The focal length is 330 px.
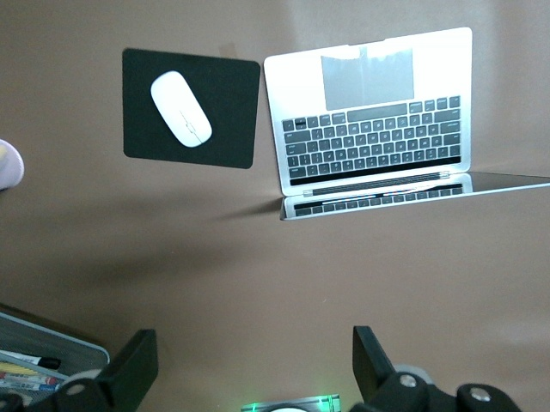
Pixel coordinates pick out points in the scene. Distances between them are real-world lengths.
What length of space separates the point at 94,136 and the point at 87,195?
99 millimetres

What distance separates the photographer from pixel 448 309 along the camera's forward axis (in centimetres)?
59.6

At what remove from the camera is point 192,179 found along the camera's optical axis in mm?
538

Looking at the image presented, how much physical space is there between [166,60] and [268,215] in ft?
0.93

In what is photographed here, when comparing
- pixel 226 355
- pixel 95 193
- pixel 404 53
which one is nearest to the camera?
pixel 404 53

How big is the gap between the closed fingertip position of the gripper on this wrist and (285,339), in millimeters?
484

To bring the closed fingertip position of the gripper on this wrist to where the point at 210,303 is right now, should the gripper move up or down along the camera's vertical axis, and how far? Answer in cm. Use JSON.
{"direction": "down", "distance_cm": 10.6}

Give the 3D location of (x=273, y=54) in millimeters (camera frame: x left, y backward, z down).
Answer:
(6, -490, -230)

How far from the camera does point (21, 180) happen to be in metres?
0.54

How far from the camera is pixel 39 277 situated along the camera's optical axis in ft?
1.92

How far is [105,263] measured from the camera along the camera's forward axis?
0.58 meters

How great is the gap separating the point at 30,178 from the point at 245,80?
1.263 ft

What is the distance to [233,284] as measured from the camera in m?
0.59

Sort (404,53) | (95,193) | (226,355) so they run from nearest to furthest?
(404,53) < (95,193) < (226,355)

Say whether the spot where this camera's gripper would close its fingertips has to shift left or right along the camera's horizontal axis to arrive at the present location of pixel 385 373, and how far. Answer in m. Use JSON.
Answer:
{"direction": "right", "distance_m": 0.047}

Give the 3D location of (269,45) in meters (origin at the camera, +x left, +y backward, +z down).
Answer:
(0.012, -0.487, -0.241)

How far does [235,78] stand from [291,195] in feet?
0.65

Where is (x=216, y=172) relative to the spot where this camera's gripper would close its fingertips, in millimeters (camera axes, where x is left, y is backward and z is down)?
(89, -371, -121)

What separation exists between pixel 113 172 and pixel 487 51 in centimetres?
60.4

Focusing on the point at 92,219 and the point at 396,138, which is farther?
the point at 92,219

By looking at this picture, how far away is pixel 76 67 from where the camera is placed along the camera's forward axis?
496mm

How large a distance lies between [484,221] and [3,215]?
0.81m

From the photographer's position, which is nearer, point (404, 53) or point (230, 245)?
point (404, 53)

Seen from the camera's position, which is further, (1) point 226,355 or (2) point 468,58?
(1) point 226,355

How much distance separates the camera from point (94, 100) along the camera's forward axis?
0.51m

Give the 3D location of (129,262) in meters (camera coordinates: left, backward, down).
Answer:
(0.258, -0.576, 0.091)

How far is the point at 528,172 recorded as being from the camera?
1.744ft
